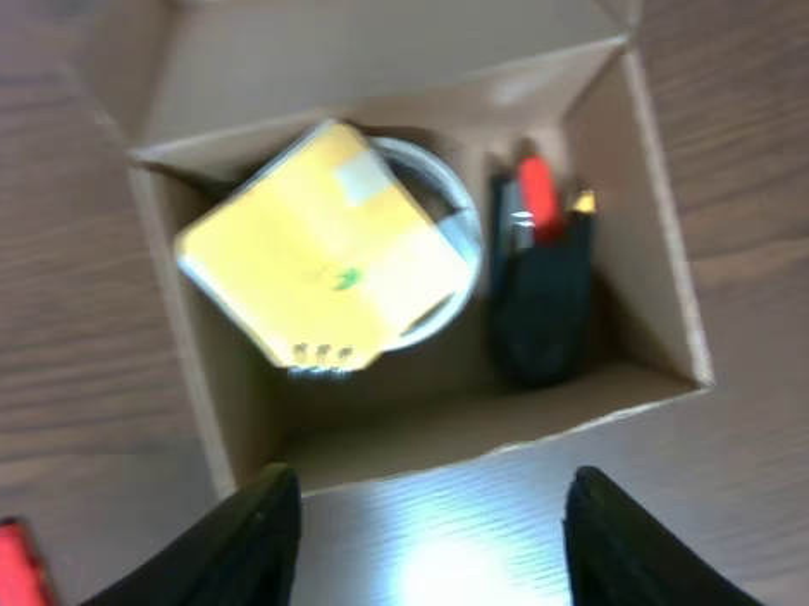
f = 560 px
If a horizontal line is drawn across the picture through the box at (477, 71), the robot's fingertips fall below it.
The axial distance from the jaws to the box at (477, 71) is 160 millimeters.
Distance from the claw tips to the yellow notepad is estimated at 125 millimeters.
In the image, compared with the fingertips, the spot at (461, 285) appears higher.
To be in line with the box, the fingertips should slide 20 millimeters right.
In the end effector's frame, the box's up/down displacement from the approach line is 56 millimeters up.
